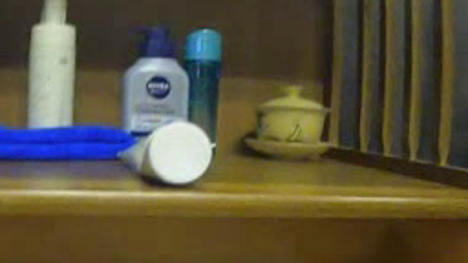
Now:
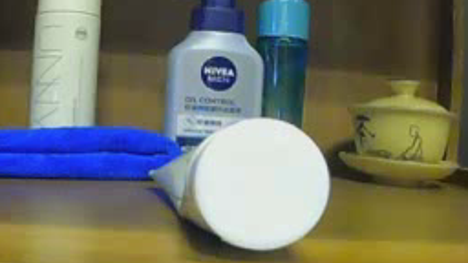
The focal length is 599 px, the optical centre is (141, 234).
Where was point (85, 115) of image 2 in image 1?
[66, 118]
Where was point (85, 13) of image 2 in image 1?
[65, 46]
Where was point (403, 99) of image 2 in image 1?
[290, 99]
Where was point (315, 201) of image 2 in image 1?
[209, 160]
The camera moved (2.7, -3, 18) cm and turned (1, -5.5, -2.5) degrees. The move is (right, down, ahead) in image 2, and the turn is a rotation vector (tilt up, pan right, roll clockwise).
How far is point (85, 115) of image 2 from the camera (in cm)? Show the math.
In image 1: (66, 118)
Lens distortion: too large to triangulate
Depth ≈ 37.9 cm
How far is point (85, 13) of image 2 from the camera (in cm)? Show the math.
In image 1: (65, 46)
Lens distortion: too large to triangulate
Depth ≈ 36.8 cm
